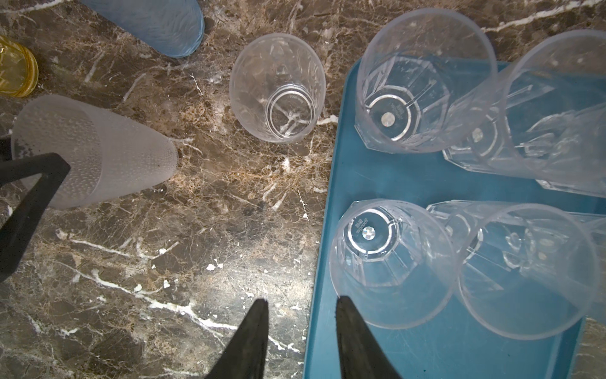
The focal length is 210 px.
Suppose a toy car drives from the blue tray at pixel [447, 349] straight to the photo's left side. Does it have to cross the middle of the photo? Answer: yes
If the frosted tumbler at pixel [121, 157] were nudged away from the picture's centre line, which way would it travel, left or right? Answer: left
